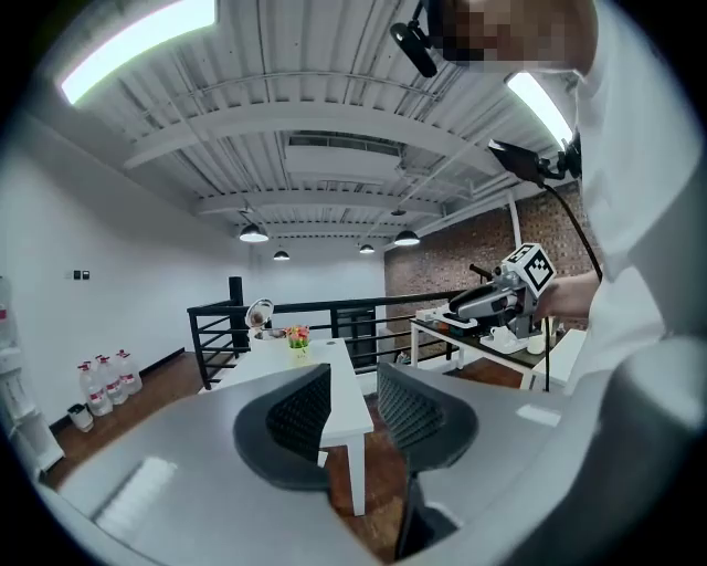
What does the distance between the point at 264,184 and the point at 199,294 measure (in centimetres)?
273.2

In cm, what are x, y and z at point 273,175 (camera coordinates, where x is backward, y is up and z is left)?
(-248.9, 190.6, 143.7)

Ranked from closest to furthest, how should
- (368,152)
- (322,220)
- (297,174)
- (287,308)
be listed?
(287,308) → (368,152) → (297,174) → (322,220)

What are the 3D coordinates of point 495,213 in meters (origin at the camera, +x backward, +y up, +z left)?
(-2.600, 1.369, -2.808)

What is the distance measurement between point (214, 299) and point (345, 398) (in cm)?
455.9

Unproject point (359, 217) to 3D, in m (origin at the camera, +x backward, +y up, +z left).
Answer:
(-4.984, 2.035, -0.158)

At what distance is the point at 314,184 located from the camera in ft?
9.705

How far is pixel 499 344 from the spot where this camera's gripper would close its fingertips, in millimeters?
1097

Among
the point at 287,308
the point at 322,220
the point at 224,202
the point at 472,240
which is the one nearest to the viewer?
the point at 287,308

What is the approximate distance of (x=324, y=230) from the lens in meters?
5.257

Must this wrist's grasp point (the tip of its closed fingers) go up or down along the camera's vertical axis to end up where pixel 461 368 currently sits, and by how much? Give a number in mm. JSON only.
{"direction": "down", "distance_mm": 1078}

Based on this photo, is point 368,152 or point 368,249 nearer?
point 368,152

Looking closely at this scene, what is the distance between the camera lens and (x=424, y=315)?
1.531 metres

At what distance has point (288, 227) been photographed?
502.4cm

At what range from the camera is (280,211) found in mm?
4078

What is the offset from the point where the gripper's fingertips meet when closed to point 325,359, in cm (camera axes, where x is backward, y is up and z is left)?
(-75.1, -37.3, 16.8)

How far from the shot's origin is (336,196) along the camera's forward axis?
3270mm

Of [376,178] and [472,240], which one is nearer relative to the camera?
[376,178]

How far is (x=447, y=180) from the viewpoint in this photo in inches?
97.89

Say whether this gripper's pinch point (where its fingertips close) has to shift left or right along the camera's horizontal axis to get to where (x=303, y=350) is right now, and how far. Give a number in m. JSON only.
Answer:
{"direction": "left", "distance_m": 0.274}

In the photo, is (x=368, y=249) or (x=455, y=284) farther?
(x=368, y=249)

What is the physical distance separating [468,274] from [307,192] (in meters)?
3.963

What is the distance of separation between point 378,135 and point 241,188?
2835 millimetres

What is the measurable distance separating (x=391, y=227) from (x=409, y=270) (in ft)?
5.532

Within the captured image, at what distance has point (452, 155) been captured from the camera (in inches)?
65.34

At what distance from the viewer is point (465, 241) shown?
3415 millimetres

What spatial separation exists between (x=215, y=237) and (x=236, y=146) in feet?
9.379
